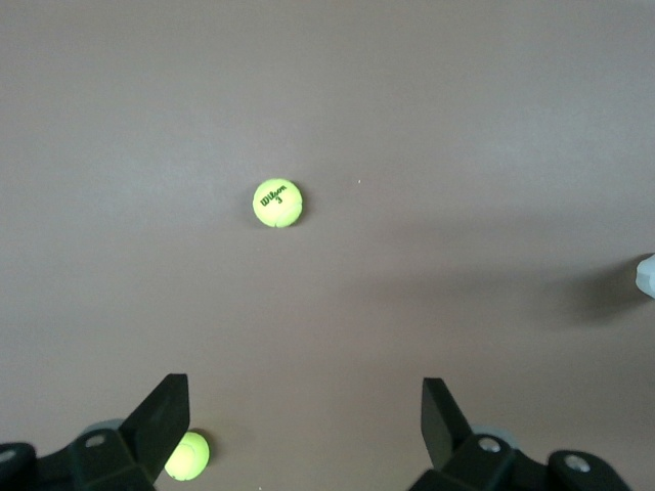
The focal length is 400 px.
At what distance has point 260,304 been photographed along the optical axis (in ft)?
2.009

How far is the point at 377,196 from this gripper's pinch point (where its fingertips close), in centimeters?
45.7

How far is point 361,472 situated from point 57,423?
0.501 meters

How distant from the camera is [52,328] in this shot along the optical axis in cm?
61.6

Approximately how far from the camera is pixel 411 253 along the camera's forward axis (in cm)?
60.3

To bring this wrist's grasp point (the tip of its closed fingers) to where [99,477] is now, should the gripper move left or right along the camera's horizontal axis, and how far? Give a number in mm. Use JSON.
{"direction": "left", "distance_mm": 45}

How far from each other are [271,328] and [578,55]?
0.606 metres

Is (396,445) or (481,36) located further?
(396,445)

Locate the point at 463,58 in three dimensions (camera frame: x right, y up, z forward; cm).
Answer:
(19.0, 27.5, 56.6)

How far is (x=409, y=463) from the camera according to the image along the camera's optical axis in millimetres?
650

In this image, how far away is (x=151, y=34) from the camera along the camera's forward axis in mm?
559

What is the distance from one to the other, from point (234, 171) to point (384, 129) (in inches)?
8.97

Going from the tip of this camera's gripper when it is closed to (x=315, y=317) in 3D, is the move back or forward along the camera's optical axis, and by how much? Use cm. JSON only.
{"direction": "forward", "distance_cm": 45.1}

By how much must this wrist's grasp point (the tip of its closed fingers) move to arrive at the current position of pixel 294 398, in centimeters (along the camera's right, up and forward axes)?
(-4.8, -17.6, 46.9)

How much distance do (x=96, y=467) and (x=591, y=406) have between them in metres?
0.749

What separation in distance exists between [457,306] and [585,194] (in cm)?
25.4

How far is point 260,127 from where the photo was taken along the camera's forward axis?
577 mm

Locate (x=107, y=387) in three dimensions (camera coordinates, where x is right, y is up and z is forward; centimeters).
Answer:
(-35.7, -22.0, 63.0)

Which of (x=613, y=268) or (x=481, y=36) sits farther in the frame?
(x=613, y=268)

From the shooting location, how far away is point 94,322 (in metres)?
0.615

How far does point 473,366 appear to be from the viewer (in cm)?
62.7

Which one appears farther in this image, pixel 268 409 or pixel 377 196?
pixel 268 409

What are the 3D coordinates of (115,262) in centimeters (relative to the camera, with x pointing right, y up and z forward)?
(-32.9, -1.9, 60.2)

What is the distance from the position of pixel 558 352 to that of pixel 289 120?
1.807 feet

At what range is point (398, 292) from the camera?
0.611m
